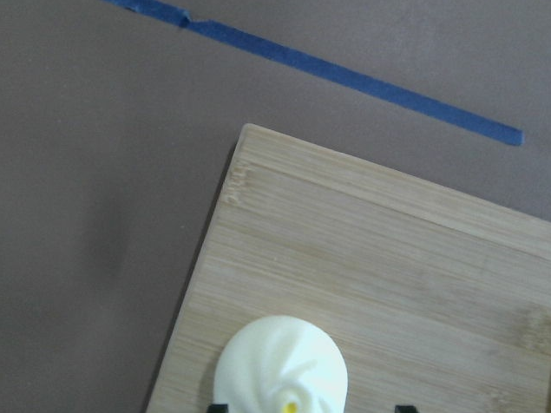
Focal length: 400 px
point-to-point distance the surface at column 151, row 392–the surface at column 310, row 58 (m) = 0.192
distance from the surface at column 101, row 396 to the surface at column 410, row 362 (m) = 0.153
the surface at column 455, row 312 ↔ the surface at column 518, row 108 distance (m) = 0.119
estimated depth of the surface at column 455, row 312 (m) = 0.198
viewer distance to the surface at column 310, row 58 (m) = 0.218
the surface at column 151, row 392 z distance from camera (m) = 0.200
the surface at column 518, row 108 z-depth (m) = 0.223
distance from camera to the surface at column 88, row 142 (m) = 0.207
